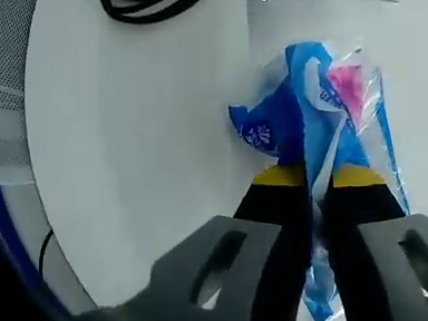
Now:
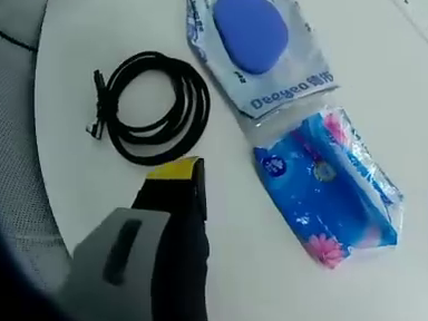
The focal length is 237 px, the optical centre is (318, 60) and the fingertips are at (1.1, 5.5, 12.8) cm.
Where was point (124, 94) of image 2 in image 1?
out of view
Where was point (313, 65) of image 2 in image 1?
out of view
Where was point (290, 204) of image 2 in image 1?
[254, 120]
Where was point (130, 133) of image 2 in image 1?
out of view
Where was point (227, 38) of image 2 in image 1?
out of view
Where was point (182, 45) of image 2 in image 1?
out of view
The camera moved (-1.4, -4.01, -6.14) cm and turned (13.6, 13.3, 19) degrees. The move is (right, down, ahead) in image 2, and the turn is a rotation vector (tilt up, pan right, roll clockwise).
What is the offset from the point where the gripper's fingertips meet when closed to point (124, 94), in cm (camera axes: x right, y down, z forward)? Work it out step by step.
Match in image 1: out of view, so can't triangulate
Estimated depth: about 17.1 cm
Right of the camera: about -18.9 cm
Down from the camera: about 3.3 cm
From the fingertips = (right, down, depth) - fingertips = (-18.9, 3.3, 17.1) - (1.1, 5.5, 12.8) = (-20.0, -2.2, 4.3) cm
Between the fingers? no
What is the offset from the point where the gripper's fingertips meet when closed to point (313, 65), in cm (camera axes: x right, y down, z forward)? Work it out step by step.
Match in image 1: out of view, so can't triangulate
Estimated depth: about 25.1 cm
Right of the camera = (x - centre x) * depth / focal length = (313 - 318) * 25.1 / 237 = -0.5 cm
Down from the camera = (y - centre y) * depth / focal length = (65 - 60) * 25.1 / 237 = 0.5 cm
From the fingertips = (right, down, depth) - fingertips = (-0.5, 0.5, 25.1) - (1.1, 5.5, 12.8) = (-1.6, -5.0, 12.3) cm
Between the fingers? no
